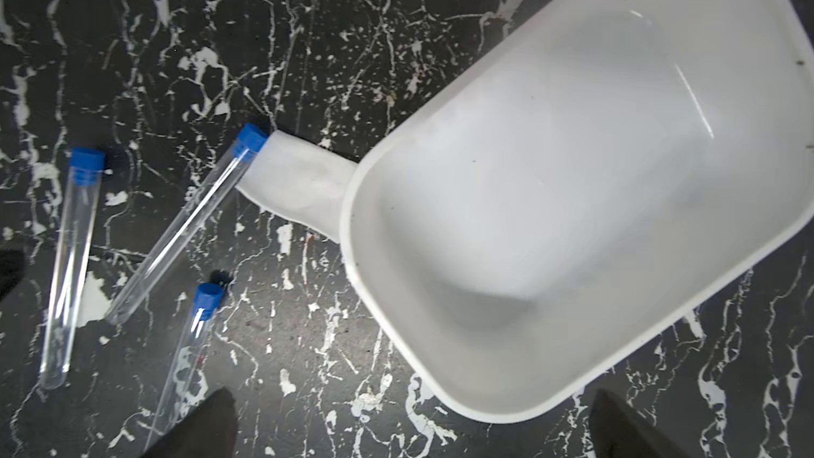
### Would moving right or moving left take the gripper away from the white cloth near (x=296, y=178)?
right

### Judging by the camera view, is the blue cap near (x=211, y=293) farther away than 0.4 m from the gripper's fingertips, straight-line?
No.

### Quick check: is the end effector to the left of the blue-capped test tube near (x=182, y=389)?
No.

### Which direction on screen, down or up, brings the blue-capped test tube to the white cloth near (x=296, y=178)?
up

